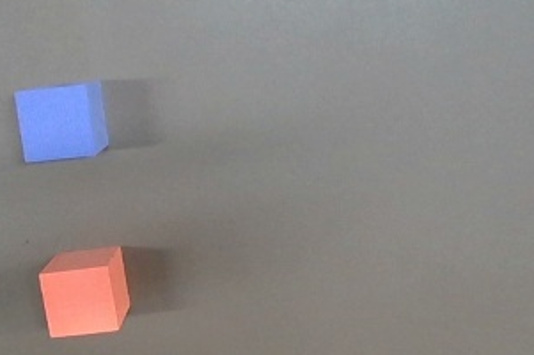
Can you estimate how wide the sky-blue block at column 61, row 118 actually is? Answer in millimetres.
Answer:
70
Find the distance between the orange block at column 84, row 286 and the camera. Answer in millimetres.
Answer:
597
Give me the depth of the sky-blue block at column 61, row 118. Answer in millimetres.
Answer:
565
